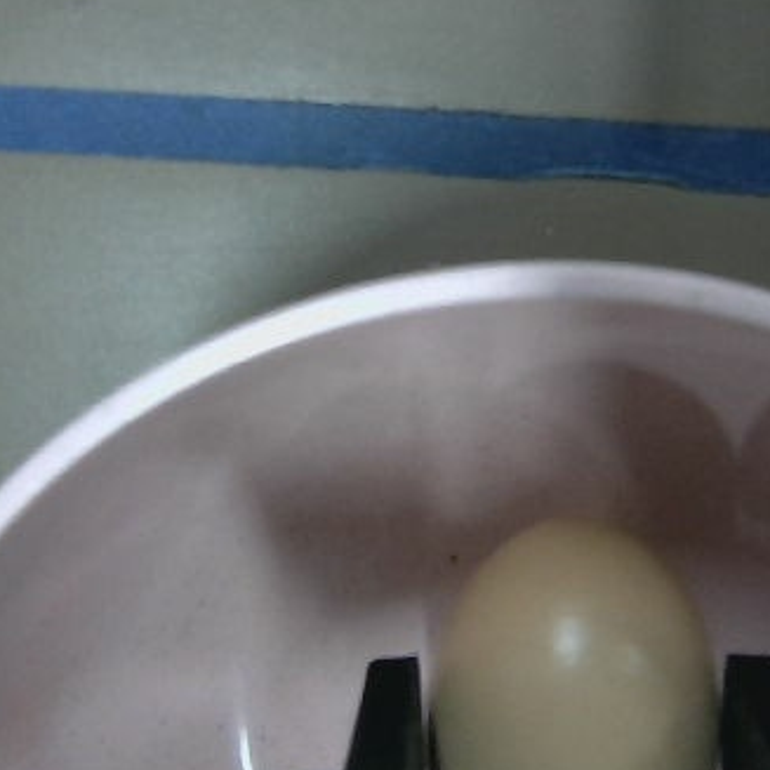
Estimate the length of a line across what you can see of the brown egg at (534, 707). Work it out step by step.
Physical size ≈ 3.8 cm
Opposite edges: (432, 707), (717, 707)
Size in pixels = 717 - 432 = 285 px
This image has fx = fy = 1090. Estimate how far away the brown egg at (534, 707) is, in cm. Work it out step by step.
Depth = focal length * physical size / size in pixels = 1090 * 3.8 / 285 = 14.5 cm
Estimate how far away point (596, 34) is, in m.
0.163
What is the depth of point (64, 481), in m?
0.105
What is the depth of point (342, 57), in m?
0.163
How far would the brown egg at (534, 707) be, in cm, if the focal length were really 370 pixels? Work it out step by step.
Depth = focal length * physical size / size in pixels = 370 * 3.8 / 285 = 4.9 cm
